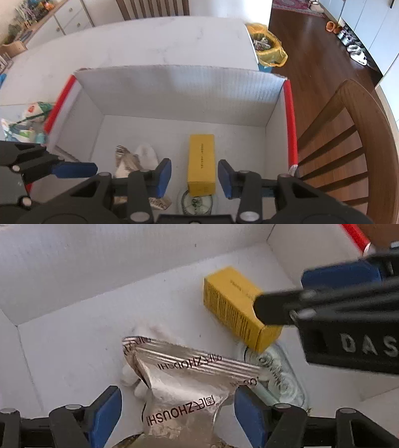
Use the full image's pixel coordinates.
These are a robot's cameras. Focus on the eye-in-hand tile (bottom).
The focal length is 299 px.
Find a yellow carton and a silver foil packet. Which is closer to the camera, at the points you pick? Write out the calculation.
Yellow carton: pixel (235, 304), depth ≈ 23.1 cm
Silver foil packet: pixel (181, 402), depth ≈ 18.4 cm
Depths: 18.4 < 23.1
Closer to the camera: silver foil packet
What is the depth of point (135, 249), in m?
0.248
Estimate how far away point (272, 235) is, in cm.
29.8
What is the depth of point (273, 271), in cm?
30.4
